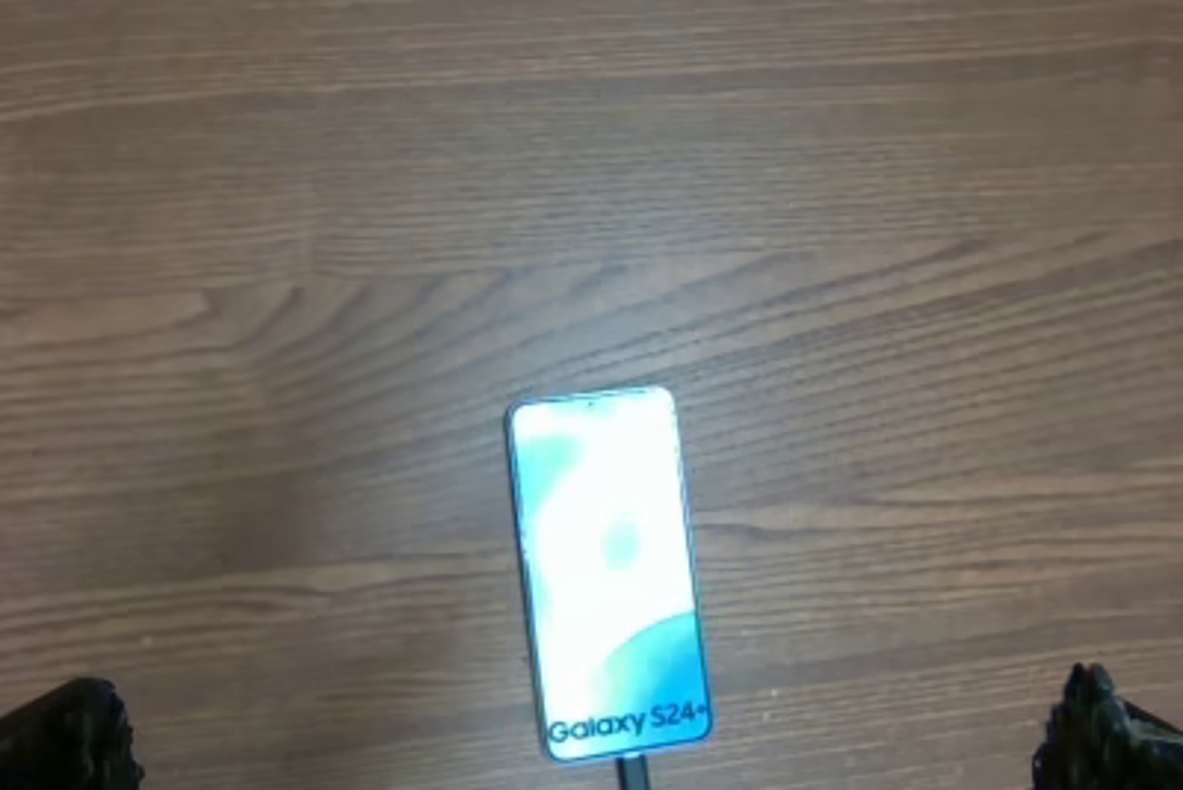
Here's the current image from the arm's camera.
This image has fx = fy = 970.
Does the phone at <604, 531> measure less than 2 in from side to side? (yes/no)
No
